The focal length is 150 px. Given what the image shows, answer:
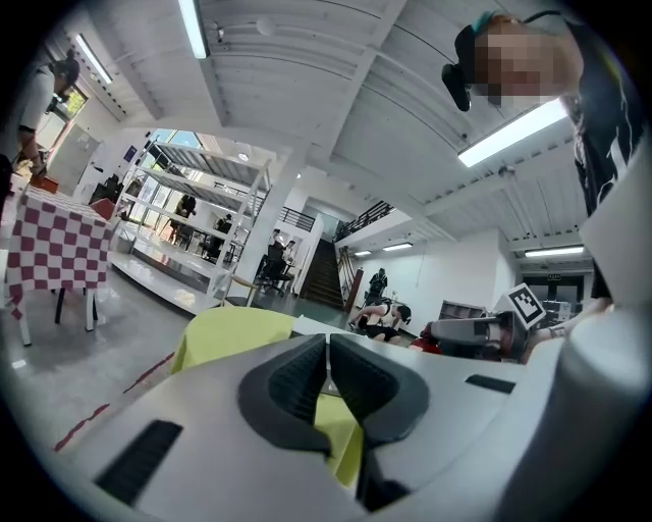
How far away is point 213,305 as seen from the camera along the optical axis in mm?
1609

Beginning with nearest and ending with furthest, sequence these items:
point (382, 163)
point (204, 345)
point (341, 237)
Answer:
point (204, 345) < point (382, 163) < point (341, 237)

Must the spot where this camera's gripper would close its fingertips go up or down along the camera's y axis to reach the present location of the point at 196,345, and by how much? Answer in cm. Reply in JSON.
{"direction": "down", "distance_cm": 12.1}

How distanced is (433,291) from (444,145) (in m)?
2.91

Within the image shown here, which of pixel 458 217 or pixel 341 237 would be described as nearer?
pixel 458 217

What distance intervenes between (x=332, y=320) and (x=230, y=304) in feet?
6.09

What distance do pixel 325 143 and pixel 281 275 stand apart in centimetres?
262.2

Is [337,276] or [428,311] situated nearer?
[428,311]

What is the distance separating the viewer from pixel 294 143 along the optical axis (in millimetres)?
2046

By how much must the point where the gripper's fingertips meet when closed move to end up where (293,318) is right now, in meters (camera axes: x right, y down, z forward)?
(-0.170, 0.240, 0.621)

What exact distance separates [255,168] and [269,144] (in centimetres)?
97.3

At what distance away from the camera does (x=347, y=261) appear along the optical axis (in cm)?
429.8

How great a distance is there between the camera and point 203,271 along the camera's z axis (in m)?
1.29

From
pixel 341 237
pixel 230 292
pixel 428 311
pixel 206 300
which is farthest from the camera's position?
pixel 341 237

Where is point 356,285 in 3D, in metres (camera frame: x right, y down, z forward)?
(0.777, 0.686, 3.961)

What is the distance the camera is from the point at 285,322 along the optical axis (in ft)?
2.07

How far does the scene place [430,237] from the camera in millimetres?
3556

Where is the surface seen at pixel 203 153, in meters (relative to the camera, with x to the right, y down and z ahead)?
(-1.490, -1.291, 1.345)

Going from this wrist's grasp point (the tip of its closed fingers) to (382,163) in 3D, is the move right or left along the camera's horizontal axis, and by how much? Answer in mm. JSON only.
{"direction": "right", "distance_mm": 849}

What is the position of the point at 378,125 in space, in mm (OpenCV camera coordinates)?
(634, -1635, 1476)

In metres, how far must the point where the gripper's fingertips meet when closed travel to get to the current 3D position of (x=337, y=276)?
4.12

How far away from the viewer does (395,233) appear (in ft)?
12.89

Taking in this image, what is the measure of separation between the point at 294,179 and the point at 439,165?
2.04 metres

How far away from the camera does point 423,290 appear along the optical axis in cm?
334.6

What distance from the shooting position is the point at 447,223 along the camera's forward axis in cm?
268.1

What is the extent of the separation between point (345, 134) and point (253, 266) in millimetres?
2159
